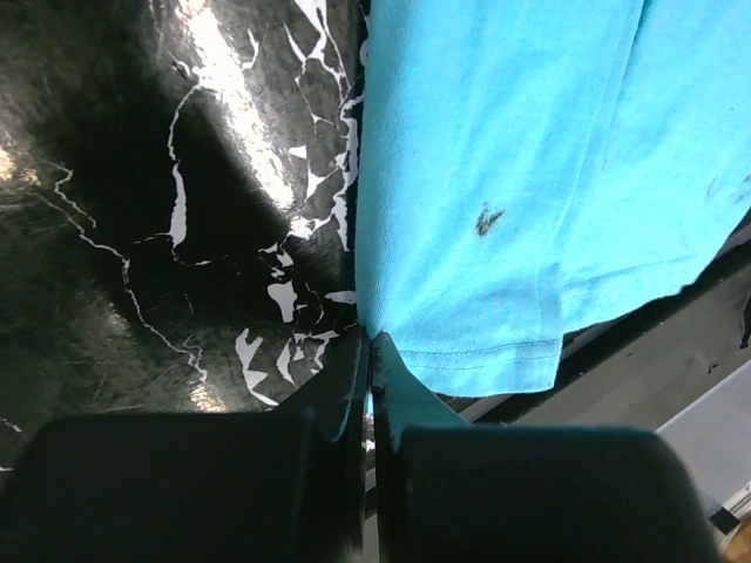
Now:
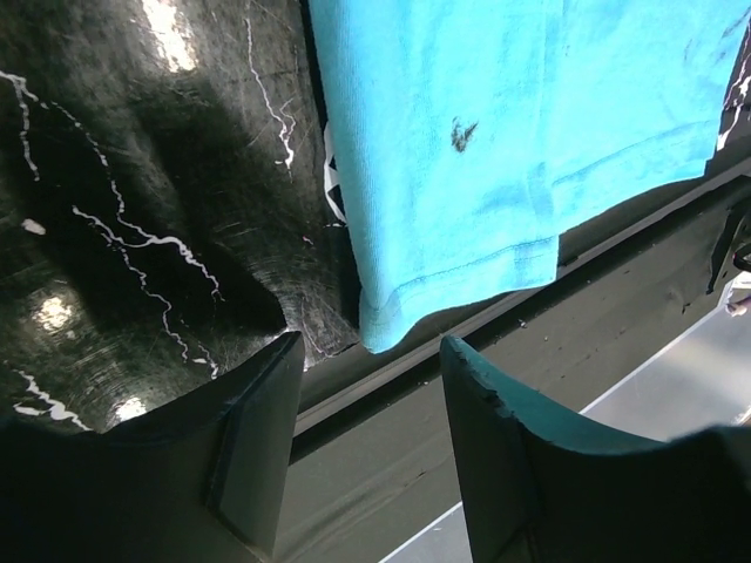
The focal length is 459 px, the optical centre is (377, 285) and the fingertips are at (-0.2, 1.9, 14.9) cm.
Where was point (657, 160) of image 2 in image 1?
[665, 282]
